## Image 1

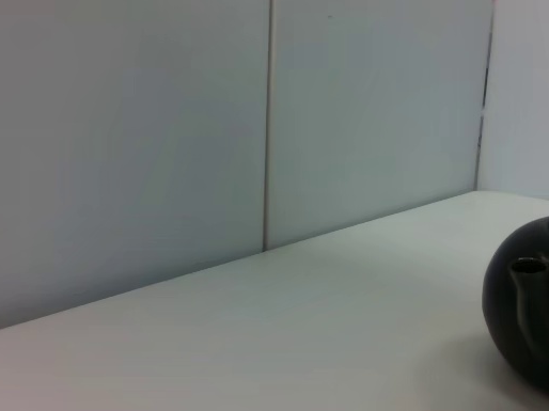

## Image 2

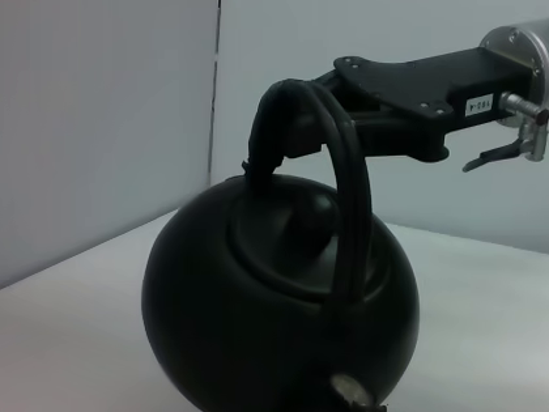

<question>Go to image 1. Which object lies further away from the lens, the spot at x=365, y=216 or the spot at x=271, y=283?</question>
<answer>The spot at x=365, y=216.</answer>
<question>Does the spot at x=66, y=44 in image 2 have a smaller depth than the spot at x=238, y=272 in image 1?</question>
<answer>No.</answer>
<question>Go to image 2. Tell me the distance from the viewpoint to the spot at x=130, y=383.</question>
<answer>18.3 inches.</answer>
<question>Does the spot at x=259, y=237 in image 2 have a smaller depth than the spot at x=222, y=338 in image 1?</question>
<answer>Yes.</answer>
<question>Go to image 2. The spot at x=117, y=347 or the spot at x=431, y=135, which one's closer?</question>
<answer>The spot at x=431, y=135.</answer>
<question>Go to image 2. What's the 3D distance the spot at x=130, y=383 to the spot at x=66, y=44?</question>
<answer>10.9 inches.</answer>
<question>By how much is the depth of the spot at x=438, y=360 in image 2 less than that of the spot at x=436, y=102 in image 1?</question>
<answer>9.0 inches.</answer>
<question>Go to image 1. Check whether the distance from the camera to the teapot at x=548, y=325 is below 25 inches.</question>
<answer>Yes.</answer>
